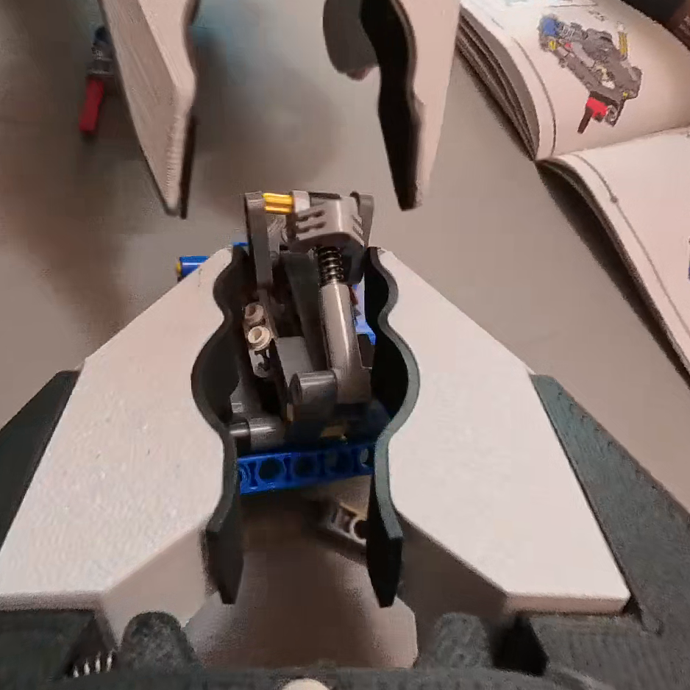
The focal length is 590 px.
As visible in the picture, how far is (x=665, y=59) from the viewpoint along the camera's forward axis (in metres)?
0.273

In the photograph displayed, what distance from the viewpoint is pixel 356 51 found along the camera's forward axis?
16.9 cm

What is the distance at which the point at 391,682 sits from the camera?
0.055 metres

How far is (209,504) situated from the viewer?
7.3 cm

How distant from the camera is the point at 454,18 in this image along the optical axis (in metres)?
0.140

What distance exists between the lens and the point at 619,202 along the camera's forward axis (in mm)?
231

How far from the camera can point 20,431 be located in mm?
80

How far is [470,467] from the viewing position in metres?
0.080

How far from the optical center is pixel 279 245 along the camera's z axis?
14.2 centimetres
